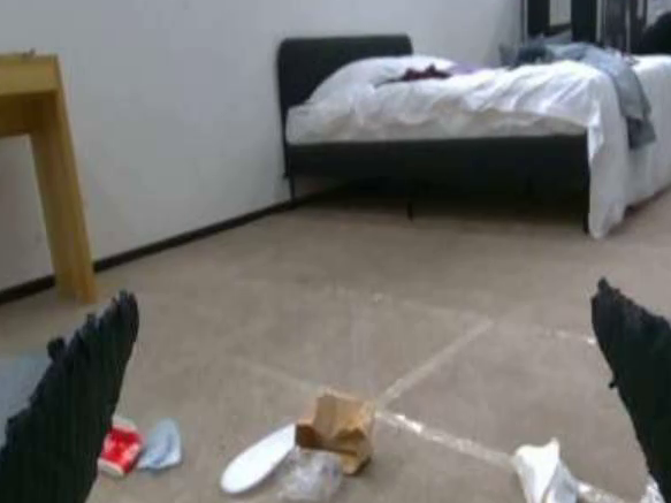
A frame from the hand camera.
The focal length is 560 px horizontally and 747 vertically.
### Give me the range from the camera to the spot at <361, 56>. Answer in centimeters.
423.4

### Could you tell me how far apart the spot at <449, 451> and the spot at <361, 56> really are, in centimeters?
337.4

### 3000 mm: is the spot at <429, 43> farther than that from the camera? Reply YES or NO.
YES.

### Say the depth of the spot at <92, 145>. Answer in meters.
2.850

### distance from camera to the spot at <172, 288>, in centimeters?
248.3

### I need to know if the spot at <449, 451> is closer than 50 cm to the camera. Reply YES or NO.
NO.

